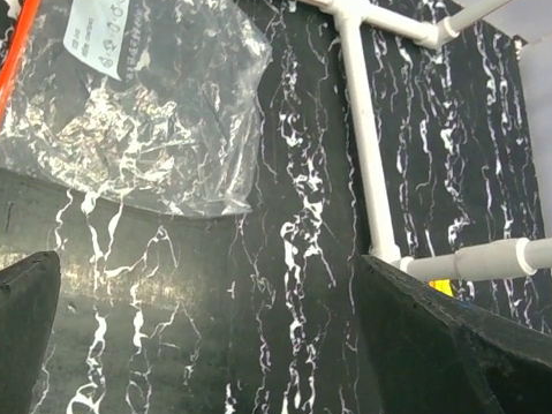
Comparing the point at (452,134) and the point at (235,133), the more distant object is the point at (452,134).
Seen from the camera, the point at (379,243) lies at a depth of 23.5 in.
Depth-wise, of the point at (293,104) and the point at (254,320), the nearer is the point at (254,320).
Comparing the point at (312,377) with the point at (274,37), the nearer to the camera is the point at (312,377).
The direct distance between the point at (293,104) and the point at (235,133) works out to 4.4 in.
